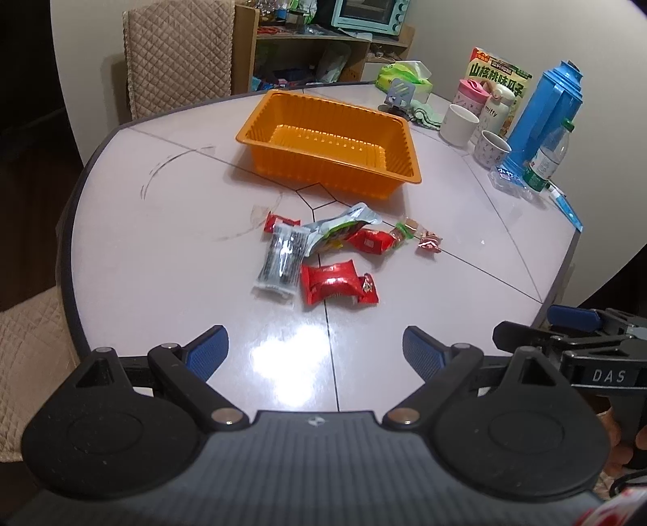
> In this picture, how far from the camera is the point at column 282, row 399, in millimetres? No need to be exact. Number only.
270
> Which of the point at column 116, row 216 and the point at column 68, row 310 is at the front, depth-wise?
point at column 68, row 310
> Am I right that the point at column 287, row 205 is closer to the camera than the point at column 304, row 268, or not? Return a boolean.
false
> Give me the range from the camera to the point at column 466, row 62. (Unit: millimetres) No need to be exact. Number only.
1098
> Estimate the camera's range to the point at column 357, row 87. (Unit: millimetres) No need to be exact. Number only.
776
